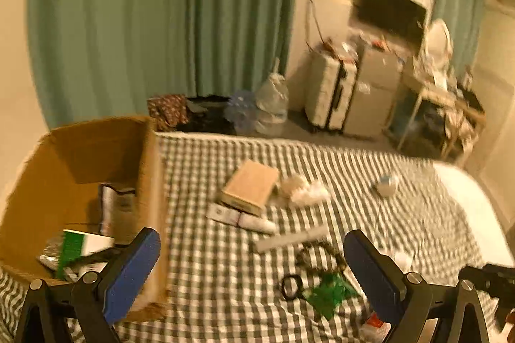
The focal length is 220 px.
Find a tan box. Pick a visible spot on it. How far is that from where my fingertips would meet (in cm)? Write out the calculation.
Where the fingertips would meet: pixel (252, 223), depth ≈ 13.1 cm
Tan box: pixel (246, 192), depth ≈ 36.7 cm
Ahead = object depth - fingertip depth = 36.7 - 13.1 = 23.6 cm
Right of the fingertips ≈ -1.0 cm
Down from the fingertips ≈ 1.1 cm
Total distance = sqrt(ahead^2 + right^2 + down^2) = sqrt(23.6^2 + (-1.0)^2 + 1.1^2) = 23.6 cm
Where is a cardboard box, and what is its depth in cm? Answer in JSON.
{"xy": [71, 155], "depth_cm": 31.5}
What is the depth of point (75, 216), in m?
0.30
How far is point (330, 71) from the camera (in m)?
1.38
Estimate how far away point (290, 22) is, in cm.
145.9
